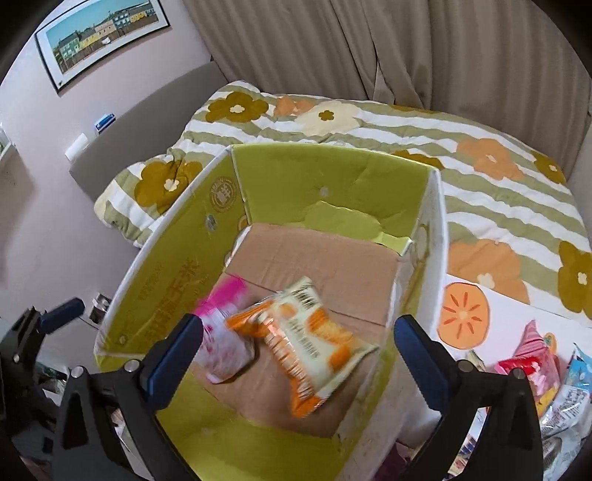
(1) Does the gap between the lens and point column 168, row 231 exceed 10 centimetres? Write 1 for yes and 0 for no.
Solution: 1
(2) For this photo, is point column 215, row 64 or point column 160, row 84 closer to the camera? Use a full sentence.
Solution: From the camera's viewpoint, the closer of point column 215, row 64 and point column 160, row 84 is point column 160, row 84.
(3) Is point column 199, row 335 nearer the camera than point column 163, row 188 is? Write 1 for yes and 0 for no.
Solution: 1
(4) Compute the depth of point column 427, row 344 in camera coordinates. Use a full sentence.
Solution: Judging by eye, point column 427, row 344 is 7.8 centimetres from the camera.
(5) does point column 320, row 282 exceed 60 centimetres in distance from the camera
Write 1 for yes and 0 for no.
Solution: 0
